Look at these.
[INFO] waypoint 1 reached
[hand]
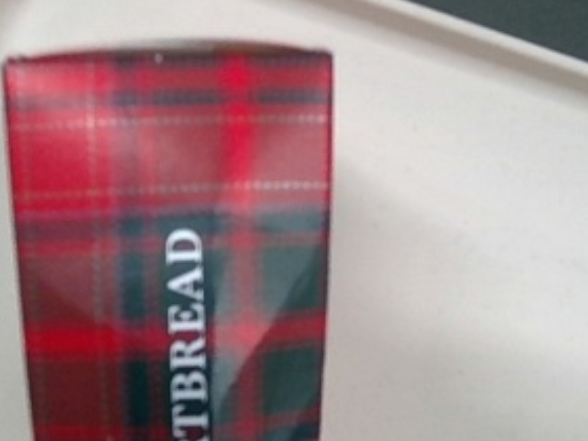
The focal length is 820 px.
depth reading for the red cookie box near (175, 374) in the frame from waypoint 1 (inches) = 4
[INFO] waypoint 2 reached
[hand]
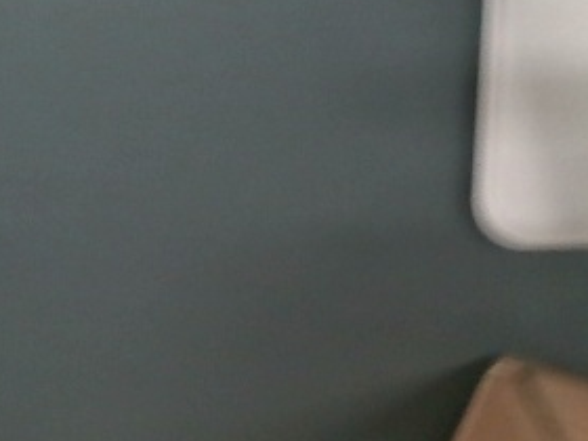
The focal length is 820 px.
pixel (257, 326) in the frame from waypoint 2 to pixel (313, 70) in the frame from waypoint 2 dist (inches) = 7
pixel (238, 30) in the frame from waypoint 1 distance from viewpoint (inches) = 8
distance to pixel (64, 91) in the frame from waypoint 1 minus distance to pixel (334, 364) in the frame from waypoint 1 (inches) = -5
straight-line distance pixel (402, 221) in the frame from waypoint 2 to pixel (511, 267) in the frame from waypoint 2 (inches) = 3
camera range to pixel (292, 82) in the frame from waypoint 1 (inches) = 4
